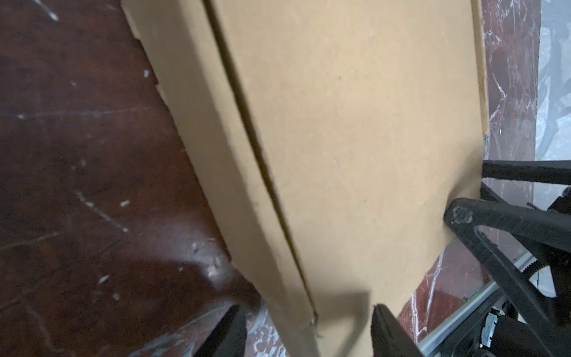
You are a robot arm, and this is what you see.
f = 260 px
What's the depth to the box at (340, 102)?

7.9 cm

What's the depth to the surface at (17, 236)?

8.0 cm

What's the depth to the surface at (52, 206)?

8.3 cm

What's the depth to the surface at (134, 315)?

9.7 cm

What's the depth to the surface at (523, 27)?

35.1 cm

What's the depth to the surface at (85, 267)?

8.9 cm

